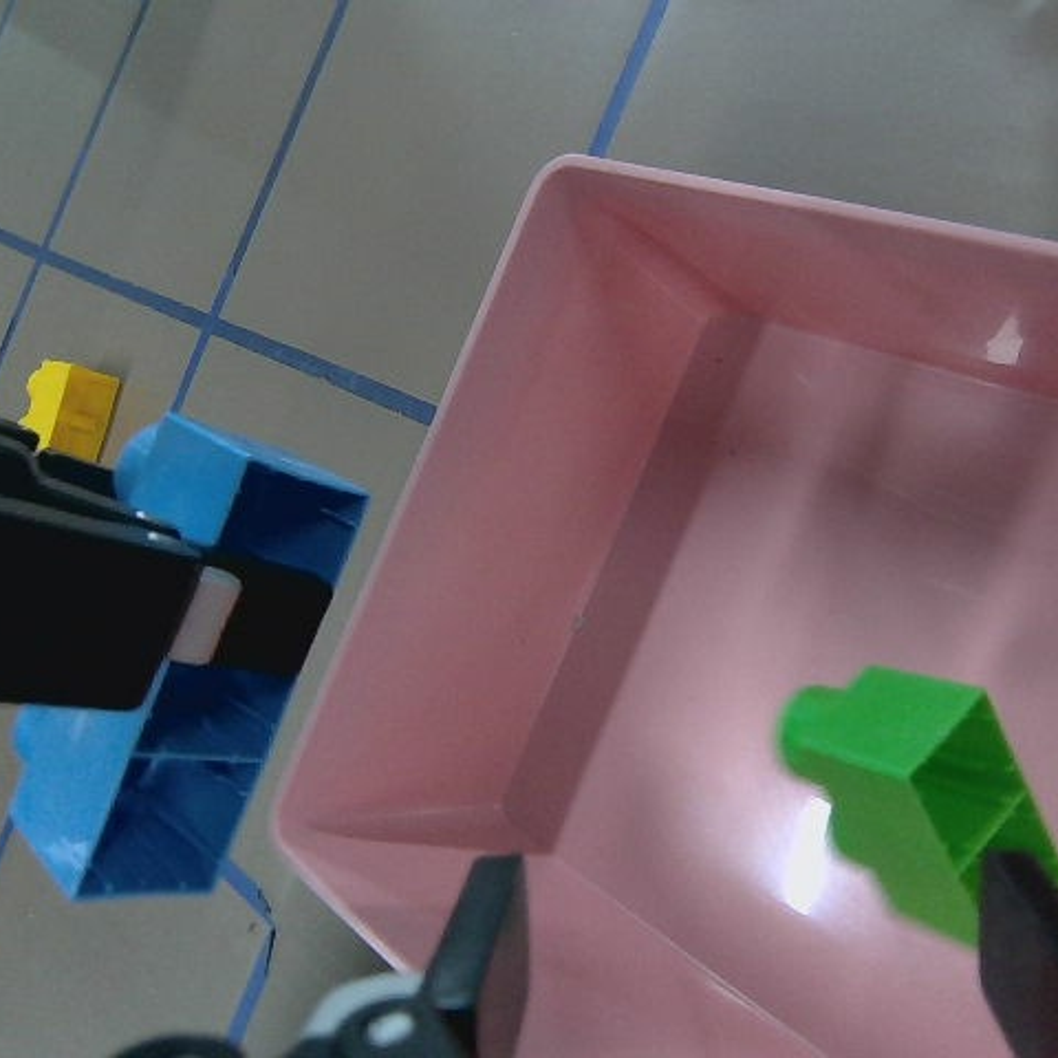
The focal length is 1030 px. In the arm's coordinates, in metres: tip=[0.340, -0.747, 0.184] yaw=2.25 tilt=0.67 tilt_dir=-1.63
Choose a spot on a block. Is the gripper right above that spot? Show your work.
Block: pixel (907, 750)
Where the gripper would land: (921, 885)
Offset right in the picture ≈ 0.005 m
Offset up in the picture ≈ 0.028 m
Picture right, in the arm's axes = (cos(yaw), sin(yaw)) = (cos(2.25), sin(2.25)) = (-0.628, 0.778)
Picture up, in the arm's axes = (-sin(yaw), cos(yaw)) = (-0.778, -0.628)
Move = offset right × picture right + offset up × picture up = 0.005 × (-0.628, 0.778) + 0.028 × (-0.778, -0.628) = (-0.025, -0.014) m
New position = tip + move = (0.340, -0.747) + (-0.025, -0.014) = (0.315, -0.761) m
Distance to move = √((-0.025)² + (-0.014)²) = 0.029 m
Lined up (within 0.02 m)? 0.029 ≥ 0.02, so no
